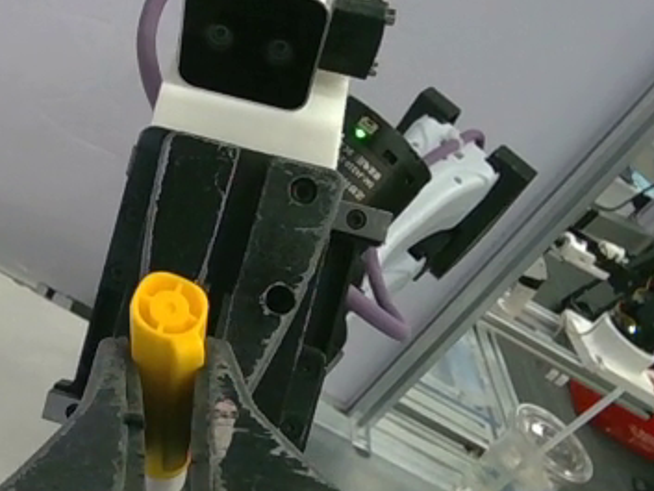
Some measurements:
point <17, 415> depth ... 62.6 cm
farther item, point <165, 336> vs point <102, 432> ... Point <165, 336>
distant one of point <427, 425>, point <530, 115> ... Point <427, 425>
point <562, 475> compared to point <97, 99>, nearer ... Point <97, 99>
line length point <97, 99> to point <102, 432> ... 69.3 cm
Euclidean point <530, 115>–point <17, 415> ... 52.5 cm
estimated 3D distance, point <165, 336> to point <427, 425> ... 93.2 cm
